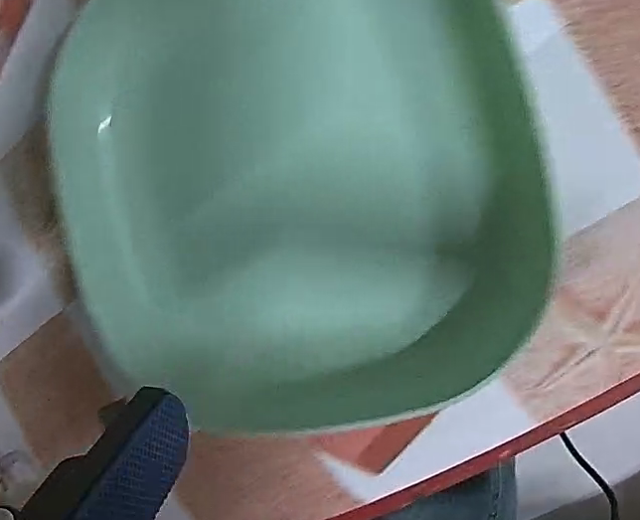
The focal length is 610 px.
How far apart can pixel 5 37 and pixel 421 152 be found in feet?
0.524

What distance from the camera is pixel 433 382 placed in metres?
0.147

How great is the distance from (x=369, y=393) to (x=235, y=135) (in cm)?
7.6

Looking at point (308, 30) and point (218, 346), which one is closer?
point (308, 30)

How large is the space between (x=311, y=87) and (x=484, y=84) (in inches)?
1.73

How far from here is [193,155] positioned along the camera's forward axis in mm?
167

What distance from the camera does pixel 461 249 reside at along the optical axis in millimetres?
151

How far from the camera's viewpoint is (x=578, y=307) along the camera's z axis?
0.146 metres

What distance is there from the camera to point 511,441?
16.1cm

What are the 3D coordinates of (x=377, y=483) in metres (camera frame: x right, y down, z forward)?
(0.015, 0.068, 0.179)

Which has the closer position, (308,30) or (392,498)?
(308,30)

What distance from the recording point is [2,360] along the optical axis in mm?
233

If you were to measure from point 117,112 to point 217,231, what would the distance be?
47 mm

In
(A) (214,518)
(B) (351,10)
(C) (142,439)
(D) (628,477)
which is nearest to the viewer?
(C) (142,439)

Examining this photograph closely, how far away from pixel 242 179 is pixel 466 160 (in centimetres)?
6.0

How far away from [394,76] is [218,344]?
90 millimetres

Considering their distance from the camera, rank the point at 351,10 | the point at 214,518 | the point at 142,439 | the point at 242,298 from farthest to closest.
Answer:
1. the point at 214,518
2. the point at 242,298
3. the point at 351,10
4. the point at 142,439

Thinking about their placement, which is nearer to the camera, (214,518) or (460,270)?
(460,270)

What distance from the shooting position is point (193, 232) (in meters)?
0.173

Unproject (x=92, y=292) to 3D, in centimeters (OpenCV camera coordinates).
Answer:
(-6.6, 1.0, 17.1)

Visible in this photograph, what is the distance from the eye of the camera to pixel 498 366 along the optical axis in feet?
0.440

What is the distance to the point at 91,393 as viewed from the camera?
0.717 ft

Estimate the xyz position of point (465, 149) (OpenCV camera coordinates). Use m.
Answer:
(0.035, -0.027, 0.144)
